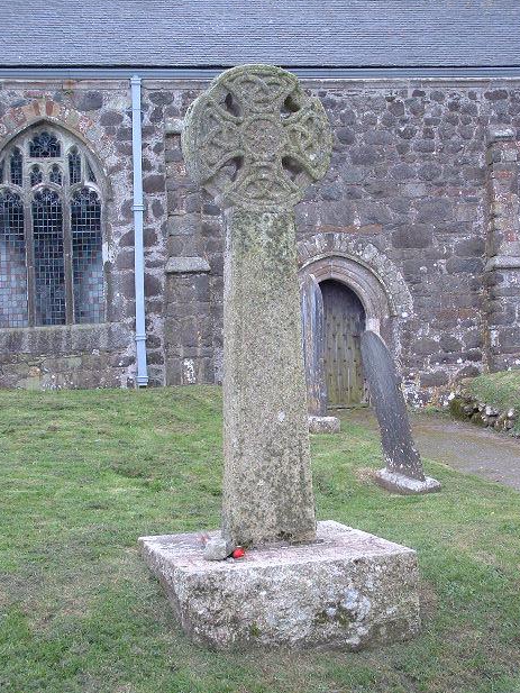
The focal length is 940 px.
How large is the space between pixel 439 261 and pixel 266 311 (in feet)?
38.6

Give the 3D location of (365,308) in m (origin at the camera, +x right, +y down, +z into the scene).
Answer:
(1.82, -0.66, 16.19)

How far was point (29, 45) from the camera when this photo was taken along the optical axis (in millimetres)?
15936

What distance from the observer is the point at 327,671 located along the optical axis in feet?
13.9

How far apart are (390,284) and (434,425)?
312 cm

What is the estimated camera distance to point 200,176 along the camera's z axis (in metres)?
4.89

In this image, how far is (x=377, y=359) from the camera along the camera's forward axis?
902cm

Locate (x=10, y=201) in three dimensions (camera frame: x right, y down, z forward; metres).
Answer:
(-4.07, -2.37, 15.39)

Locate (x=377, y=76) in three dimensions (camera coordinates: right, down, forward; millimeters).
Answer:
(2003, -4578, 16002)

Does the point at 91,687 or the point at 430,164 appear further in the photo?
the point at 430,164

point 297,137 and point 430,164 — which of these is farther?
point 430,164

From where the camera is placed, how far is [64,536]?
591 cm

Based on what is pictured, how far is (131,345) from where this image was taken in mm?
15207

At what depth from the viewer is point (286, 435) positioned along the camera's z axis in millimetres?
4862

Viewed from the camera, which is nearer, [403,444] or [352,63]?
[403,444]

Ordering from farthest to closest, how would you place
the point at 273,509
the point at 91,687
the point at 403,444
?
1. the point at 403,444
2. the point at 273,509
3. the point at 91,687

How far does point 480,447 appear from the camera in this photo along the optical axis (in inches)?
443

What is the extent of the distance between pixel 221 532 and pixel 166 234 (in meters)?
10.7

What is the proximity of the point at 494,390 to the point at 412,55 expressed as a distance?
666 centimetres

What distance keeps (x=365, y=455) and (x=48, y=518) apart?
4.04m

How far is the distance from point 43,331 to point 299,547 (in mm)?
11069

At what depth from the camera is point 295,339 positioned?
496 cm

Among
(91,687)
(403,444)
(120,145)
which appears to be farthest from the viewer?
(120,145)
